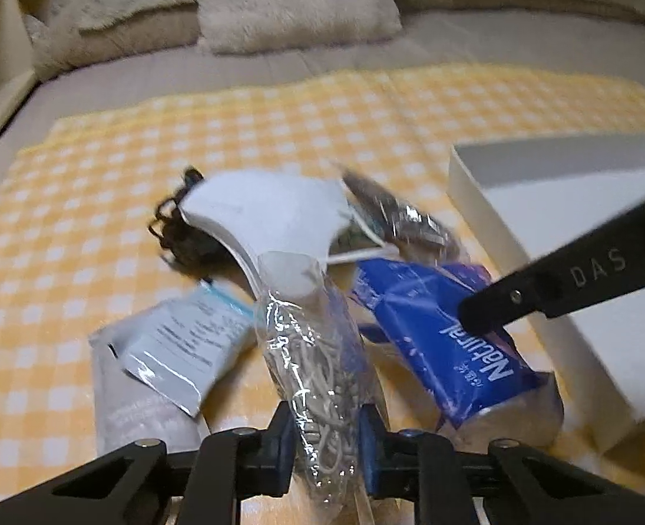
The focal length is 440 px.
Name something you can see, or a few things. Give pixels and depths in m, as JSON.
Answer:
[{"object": "white face mask", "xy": [269, 216], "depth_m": 0.300}, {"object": "tilted blue pack", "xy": [453, 346], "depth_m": 0.187}, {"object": "white open box", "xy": [566, 212], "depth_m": 0.365}, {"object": "yellow checked cloth", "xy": [33, 293], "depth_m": 0.311}, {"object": "foil sachet", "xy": [187, 346], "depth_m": 0.251}]

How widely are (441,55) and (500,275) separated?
0.472 meters

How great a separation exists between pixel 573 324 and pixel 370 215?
173 mm

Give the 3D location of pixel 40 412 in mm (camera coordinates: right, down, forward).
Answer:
(-188, 93, 235)

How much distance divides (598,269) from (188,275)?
0.288 m

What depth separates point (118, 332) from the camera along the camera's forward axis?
25.0cm

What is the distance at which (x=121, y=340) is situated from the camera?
0.243 m

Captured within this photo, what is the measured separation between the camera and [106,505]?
62 millimetres

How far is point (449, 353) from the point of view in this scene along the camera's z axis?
0.611ft

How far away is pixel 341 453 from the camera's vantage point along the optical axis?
126mm

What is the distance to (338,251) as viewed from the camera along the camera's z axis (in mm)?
294

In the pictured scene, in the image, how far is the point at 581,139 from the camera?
379 millimetres

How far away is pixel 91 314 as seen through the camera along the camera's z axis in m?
0.297

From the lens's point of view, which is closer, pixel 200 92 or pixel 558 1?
pixel 200 92

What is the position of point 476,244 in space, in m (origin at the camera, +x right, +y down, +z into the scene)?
(0.125, -0.016, 0.344)

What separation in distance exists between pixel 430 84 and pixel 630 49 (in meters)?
0.623

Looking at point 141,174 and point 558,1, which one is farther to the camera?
point 558,1

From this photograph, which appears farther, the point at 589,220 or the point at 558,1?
the point at 558,1
